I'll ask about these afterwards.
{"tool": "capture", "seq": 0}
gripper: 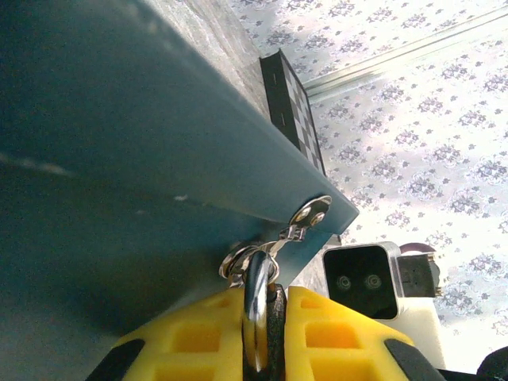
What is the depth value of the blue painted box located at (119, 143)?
1.9 inches
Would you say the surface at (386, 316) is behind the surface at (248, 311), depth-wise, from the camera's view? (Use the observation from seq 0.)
yep
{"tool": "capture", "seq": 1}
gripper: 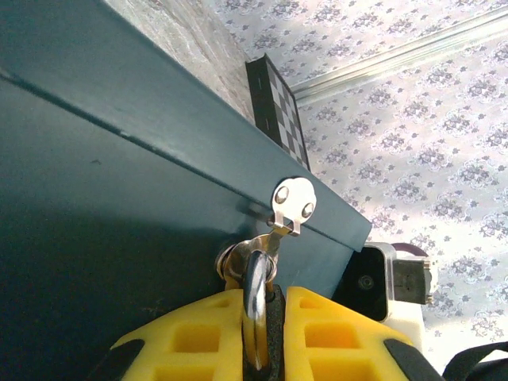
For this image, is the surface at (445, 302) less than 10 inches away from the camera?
nope
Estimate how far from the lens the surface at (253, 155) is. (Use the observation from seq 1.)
3.0 inches
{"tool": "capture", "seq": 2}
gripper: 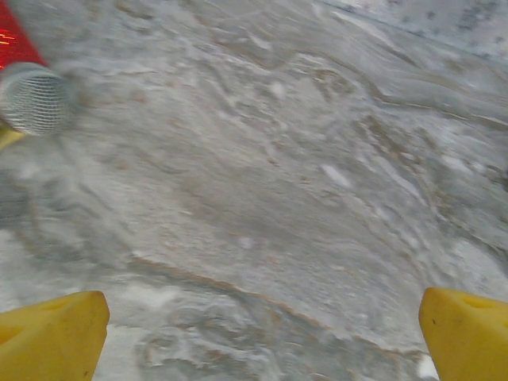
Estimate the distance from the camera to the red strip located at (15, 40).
9.6 inches
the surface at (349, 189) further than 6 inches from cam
yep
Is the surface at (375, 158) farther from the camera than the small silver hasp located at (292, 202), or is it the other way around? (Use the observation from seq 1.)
the surface at (375, 158)
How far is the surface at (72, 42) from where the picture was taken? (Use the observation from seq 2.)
11.7 inches
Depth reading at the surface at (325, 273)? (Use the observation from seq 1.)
6.0 inches
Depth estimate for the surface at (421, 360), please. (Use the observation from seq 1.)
2.2 inches
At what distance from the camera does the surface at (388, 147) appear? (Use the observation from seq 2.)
13.3 inches
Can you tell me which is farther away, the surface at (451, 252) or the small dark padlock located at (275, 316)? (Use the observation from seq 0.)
the surface at (451, 252)
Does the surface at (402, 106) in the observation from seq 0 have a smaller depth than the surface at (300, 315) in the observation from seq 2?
nope
